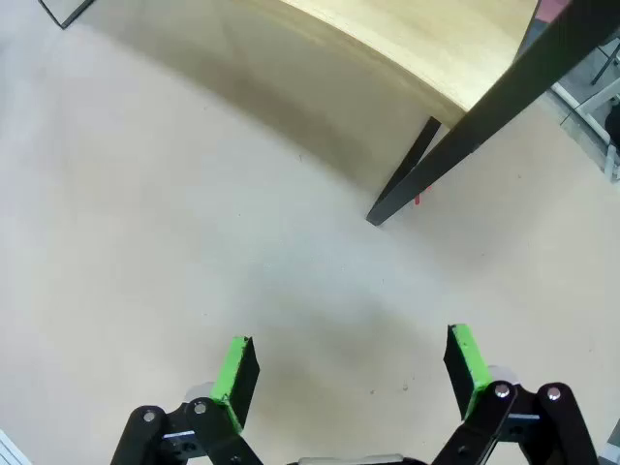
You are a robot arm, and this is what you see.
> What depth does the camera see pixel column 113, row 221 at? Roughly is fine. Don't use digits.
Two hundred forty-two millimetres.
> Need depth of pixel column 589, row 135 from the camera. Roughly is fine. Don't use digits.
Two hundred fifty-five millimetres.
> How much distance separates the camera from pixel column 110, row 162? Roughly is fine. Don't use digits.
Two hundred forty-seven millimetres.
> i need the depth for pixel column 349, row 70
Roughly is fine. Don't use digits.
Two hundred fifty-five millimetres.
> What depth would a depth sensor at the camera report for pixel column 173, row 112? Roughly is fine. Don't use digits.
Two hundred fifty-one millimetres.
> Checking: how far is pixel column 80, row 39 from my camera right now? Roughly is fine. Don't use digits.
Two hundred sixty millimetres.
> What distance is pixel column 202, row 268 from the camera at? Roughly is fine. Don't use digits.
Two hundred thirty-nine millimetres.
